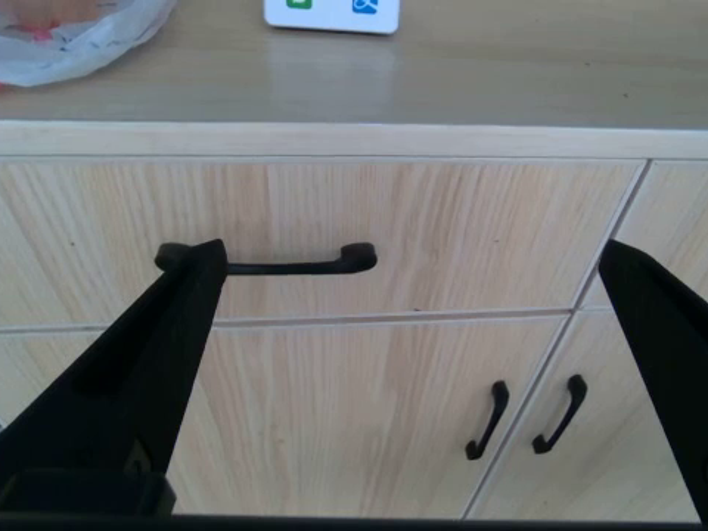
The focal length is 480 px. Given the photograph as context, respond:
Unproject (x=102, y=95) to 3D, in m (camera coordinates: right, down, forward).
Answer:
(-0.120, -0.082, 0.237)

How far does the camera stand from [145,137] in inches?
8.88

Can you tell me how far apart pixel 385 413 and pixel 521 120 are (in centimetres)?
26.8

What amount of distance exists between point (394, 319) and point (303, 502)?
30.9 centimetres

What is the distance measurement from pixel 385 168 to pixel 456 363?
191 mm

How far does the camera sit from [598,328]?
36.3 cm

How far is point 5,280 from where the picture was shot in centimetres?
27.4

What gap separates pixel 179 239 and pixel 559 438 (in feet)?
1.412

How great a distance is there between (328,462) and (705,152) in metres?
0.397

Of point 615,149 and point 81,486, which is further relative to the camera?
point 615,149

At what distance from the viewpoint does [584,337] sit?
0.368 meters

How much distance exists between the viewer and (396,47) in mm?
301

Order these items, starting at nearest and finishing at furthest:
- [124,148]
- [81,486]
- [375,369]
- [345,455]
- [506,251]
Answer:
[81,486] → [124,148] → [506,251] → [375,369] → [345,455]

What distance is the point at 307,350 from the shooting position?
0.341 metres

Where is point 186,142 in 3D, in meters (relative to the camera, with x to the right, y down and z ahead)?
(-0.078, -0.057, 0.228)

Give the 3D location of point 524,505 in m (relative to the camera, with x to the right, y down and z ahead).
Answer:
(0.226, 0.319, 0.616)

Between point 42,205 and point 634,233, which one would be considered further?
point 634,233

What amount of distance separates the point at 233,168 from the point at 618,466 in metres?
0.585

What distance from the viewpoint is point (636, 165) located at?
10.19 inches

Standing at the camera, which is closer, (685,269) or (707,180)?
(707,180)

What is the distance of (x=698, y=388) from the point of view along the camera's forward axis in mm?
81

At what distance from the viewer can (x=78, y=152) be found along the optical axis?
8.97 inches

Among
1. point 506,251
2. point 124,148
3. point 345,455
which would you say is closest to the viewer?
point 124,148
